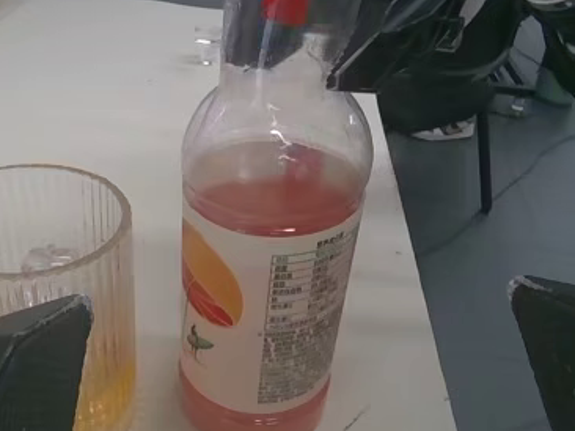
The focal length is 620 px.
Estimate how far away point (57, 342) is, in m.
0.09
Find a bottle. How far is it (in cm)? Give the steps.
Pixel: (278, 151)
Edge pixels: (182, 156), (370, 164)
Size in pixels = √((370 - 182)² + (164 - 156)²) = 188 px
Real size ≈ 5.9 cm
Depth = focal length × real size / size in pixels = 620 × 5.9 / 188 = 19.5 cm
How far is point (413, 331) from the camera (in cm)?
30.3
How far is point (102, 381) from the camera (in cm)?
22.3
